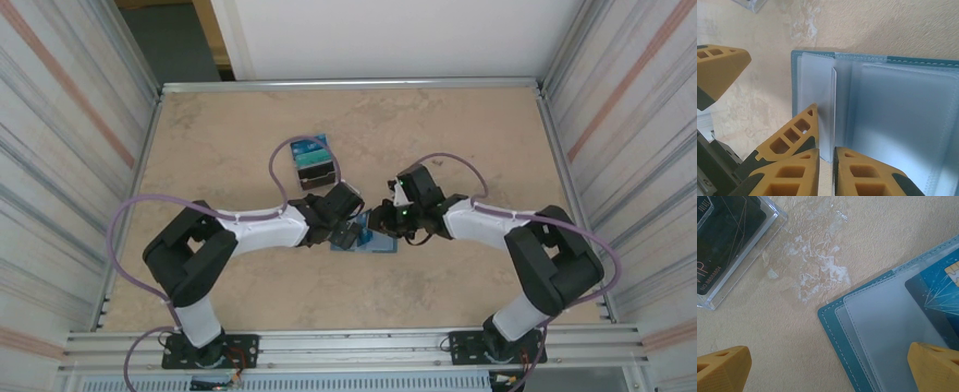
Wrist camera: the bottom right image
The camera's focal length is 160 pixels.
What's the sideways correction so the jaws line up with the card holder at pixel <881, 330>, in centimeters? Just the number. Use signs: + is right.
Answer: +3.5
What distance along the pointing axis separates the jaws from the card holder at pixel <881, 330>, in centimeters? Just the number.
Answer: 1.3
